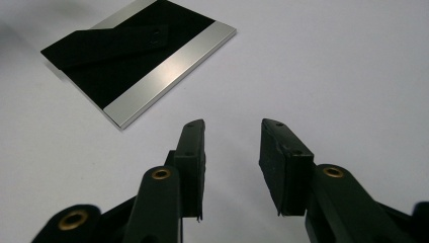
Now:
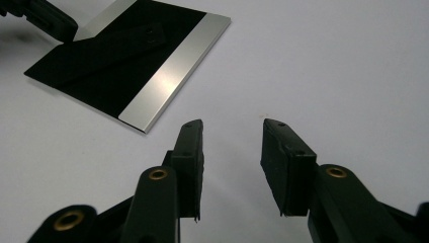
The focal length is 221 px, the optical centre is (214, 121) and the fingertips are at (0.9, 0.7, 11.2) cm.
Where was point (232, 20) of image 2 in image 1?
[237, 31]
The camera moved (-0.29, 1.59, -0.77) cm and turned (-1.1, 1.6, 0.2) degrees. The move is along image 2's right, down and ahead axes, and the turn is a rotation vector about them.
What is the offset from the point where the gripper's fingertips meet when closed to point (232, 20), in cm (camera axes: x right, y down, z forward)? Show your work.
In image 1: (237, 31)
Lens distortion: small
With the camera's turn undone = (237, 31) rotated by (1.1, -1.6, -0.2) degrees = (231, 26)
Disparity in y = 26 - 20 = 6 px, too small to triangulate
Depth by eye ~ 24.8 cm
Right of the camera = (x - centre x) * depth / focal length = (232 - 214) * 24.8 / 221 = 2.0 cm
Down from the camera = (y - centre y) * depth / focal length = (20 - 121) * 24.8 / 221 = -11.3 cm
From the fingertips = (right, down, depth) - fingertips = (2.0, -11.3, 24.8) - (0.9, 0.7, 11.2) = (1.1, -12.0, 13.6) cm
Is that point where the fingertips would close? no
